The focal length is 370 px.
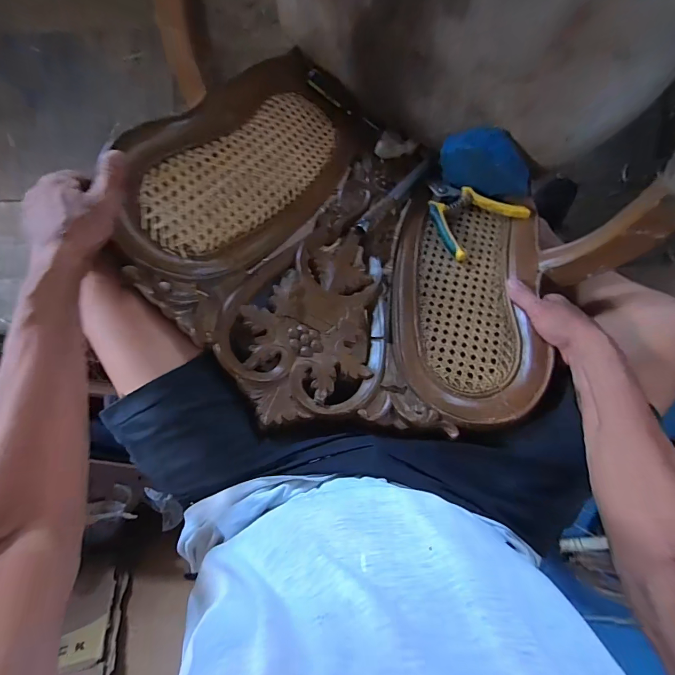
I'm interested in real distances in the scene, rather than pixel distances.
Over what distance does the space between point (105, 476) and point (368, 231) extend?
0.691 meters

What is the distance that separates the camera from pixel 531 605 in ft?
0.803

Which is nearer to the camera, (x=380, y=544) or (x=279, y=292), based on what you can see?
(x=380, y=544)

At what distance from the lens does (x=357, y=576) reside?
267mm

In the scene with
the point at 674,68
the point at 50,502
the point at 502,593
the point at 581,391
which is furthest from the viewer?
the point at 674,68

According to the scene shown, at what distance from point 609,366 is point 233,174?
50.7 cm

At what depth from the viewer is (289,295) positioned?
19.11 inches

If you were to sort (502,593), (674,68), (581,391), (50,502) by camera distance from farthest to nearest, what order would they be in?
(674,68)
(581,391)
(50,502)
(502,593)

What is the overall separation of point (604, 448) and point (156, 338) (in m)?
0.491

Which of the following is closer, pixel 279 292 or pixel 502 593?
pixel 502 593

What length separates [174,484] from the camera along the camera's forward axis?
1.401ft

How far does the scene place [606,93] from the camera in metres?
0.503

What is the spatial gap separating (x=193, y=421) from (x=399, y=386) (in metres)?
0.250

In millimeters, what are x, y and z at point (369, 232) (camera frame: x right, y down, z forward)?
(47, -158, 559)

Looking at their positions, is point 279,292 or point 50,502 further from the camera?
point 279,292

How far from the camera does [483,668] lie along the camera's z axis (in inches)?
7.44

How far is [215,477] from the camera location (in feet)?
1.401

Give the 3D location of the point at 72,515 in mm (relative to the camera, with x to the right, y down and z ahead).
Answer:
(-213, 143, 293)

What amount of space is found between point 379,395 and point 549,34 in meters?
0.503

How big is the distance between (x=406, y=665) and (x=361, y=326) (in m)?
0.360

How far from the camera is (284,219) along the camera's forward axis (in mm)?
525

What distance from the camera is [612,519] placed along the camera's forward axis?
345 millimetres

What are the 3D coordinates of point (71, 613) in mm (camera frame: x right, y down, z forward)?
(-480, 496, 657)
